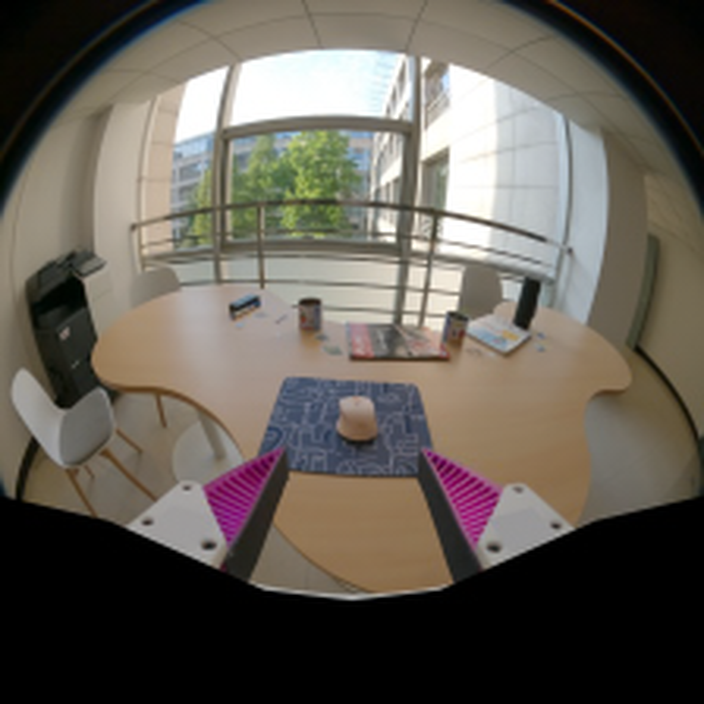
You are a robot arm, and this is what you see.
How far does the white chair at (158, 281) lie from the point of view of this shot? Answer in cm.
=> About 132.5 centimeters
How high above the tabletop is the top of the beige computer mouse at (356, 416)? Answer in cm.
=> About 4.9 centimeters
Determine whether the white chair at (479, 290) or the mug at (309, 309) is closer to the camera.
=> The mug
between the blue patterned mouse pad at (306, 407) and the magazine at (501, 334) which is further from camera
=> The magazine
